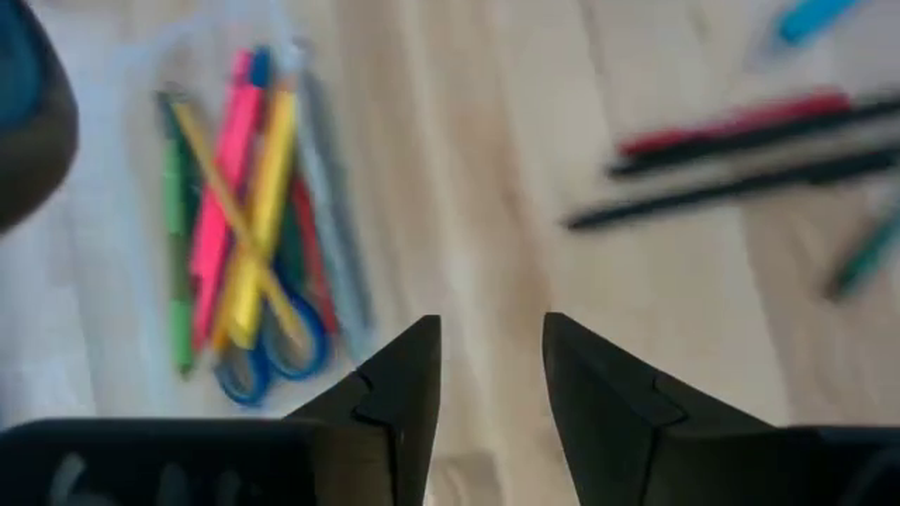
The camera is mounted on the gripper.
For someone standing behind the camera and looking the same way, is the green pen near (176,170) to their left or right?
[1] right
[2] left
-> 2
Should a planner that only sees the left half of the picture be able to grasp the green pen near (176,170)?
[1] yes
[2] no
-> 1
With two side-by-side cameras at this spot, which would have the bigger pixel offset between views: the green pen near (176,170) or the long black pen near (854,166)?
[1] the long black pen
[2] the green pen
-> 1
